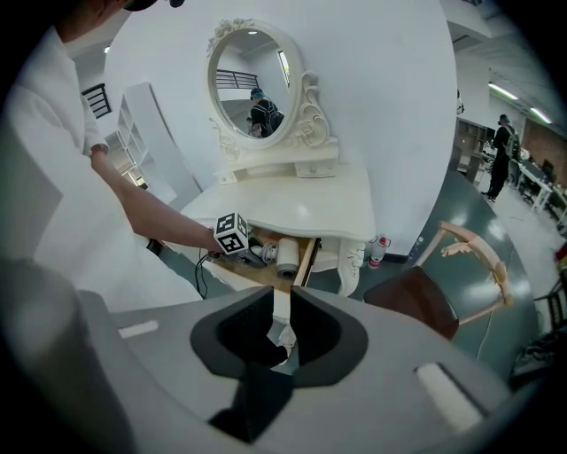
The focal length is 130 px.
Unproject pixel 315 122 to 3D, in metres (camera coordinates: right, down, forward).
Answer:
(0.141, -0.432, 0.487)

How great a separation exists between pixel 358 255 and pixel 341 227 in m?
0.123

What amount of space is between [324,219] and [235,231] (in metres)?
0.238

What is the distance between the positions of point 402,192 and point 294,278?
0.681 metres

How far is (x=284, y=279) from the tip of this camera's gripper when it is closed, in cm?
30.8

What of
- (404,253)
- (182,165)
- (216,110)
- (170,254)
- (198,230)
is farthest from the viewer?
(170,254)

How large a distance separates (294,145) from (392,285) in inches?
31.10

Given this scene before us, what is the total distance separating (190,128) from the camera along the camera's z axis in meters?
0.801

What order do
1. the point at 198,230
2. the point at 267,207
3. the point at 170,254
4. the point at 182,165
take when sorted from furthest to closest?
1. the point at 170,254
2. the point at 182,165
3. the point at 267,207
4. the point at 198,230

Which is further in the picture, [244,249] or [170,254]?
[170,254]

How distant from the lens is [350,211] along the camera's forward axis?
1.169ft

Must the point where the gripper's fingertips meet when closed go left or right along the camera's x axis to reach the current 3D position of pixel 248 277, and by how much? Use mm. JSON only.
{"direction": "left", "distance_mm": 111}

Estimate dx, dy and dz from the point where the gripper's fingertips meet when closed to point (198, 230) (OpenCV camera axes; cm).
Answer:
(-22.0, -3.6, 22.3)

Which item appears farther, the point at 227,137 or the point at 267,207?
the point at 227,137

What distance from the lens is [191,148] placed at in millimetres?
945

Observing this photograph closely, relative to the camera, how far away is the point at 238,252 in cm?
35.3

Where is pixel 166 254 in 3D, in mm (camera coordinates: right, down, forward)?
(-1854, 501, 1729)

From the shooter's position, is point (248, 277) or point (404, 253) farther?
point (404, 253)

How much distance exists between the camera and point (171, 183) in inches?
40.64

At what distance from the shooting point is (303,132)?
526mm

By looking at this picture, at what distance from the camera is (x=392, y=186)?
552mm

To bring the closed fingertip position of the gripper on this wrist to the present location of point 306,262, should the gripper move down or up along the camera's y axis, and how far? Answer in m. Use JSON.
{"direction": "down", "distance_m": 0.053}

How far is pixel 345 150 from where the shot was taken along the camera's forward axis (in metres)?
0.545

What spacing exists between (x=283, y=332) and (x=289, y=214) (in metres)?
0.792

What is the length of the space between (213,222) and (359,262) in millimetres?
617

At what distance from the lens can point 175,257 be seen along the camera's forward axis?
1627 mm

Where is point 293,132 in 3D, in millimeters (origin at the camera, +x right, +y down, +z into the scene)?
(51, -423, 552)
